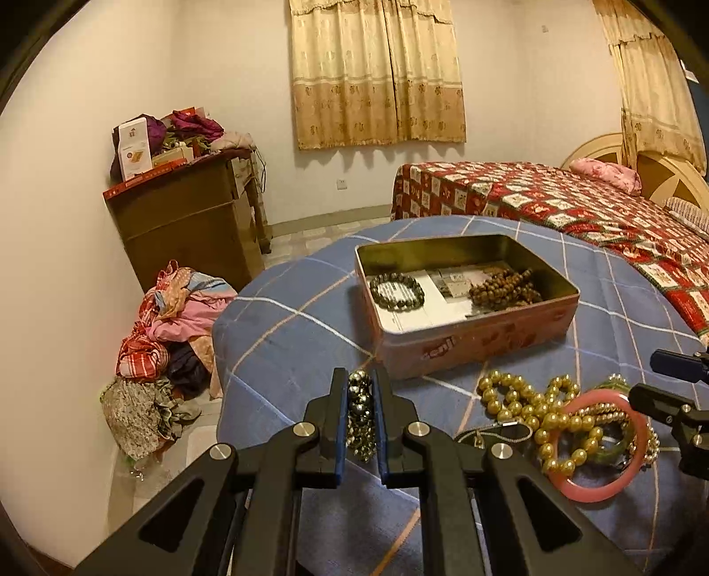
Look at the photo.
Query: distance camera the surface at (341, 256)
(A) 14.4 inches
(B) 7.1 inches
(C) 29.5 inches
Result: A
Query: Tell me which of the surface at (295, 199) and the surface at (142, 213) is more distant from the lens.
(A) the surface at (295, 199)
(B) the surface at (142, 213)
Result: A
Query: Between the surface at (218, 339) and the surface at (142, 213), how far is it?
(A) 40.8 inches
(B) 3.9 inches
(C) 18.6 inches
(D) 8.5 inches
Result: A
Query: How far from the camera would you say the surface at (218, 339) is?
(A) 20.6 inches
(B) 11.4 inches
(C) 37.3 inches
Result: B
